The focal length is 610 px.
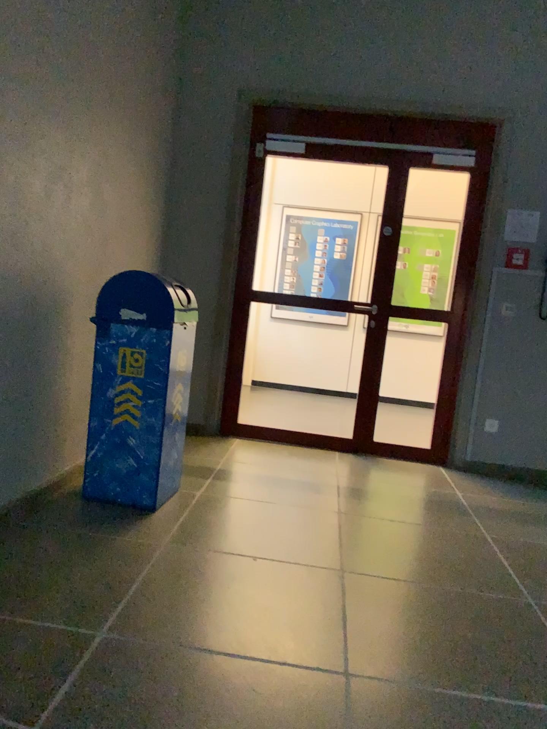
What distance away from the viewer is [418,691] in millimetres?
1670

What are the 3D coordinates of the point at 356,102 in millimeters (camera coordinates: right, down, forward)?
(579, -1758, 4188)

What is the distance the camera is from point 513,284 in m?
4.15

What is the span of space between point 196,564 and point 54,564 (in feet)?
1.68

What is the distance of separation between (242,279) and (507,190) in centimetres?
192

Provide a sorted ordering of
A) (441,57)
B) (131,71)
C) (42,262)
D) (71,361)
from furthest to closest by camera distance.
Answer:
1. (441,57)
2. (131,71)
3. (71,361)
4. (42,262)

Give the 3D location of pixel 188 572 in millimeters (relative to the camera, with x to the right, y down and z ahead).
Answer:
(-309, 791, 2217)

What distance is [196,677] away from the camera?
1.62 meters

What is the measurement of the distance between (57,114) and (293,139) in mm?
2088

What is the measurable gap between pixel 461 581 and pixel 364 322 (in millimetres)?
2240

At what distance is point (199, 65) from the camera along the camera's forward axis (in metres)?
4.24

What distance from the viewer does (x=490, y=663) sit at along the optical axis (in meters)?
1.86

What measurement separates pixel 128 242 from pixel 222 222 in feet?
3.27

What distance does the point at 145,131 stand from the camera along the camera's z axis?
3672 millimetres

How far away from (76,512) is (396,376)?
2.52 m

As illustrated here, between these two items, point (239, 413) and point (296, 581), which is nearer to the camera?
point (296, 581)

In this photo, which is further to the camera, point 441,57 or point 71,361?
point 441,57

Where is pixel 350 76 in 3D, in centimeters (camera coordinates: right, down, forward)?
(54, -192, 416)

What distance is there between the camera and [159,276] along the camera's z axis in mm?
4223

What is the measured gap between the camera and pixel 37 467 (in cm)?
272

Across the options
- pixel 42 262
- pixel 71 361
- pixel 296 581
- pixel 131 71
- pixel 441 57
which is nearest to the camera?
pixel 296 581

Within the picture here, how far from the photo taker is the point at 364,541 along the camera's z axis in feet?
8.88

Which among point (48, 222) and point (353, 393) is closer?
point (48, 222)
